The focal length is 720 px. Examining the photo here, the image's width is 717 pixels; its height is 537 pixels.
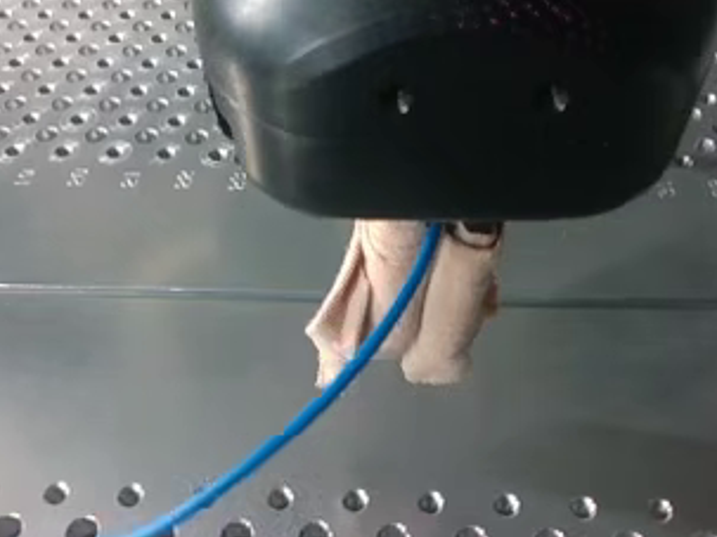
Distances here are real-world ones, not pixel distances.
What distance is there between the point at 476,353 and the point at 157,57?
0.21m

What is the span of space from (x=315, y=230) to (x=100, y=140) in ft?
0.33

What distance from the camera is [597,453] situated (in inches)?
7.71

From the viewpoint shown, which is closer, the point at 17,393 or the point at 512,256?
the point at 17,393

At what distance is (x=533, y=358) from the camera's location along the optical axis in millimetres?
217

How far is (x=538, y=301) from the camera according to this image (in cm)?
23.2

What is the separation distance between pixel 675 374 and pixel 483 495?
71 mm

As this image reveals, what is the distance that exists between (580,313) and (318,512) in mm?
104

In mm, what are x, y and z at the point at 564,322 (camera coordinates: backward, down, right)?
(-225, 17, 65)

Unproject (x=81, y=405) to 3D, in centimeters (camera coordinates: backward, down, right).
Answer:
(-21.0, 4.0, -8.0)

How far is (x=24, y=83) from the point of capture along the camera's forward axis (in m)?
0.32

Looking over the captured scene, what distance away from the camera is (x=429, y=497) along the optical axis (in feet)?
0.62

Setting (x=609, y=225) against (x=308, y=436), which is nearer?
(x=308, y=436)

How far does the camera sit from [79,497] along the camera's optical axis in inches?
7.55

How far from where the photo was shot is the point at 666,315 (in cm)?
22.6

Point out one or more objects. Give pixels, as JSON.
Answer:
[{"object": "thin blue cable", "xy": [370, 341]}]

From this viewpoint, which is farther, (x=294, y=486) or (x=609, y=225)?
(x=609, y=225)

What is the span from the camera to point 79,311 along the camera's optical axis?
0.766ft
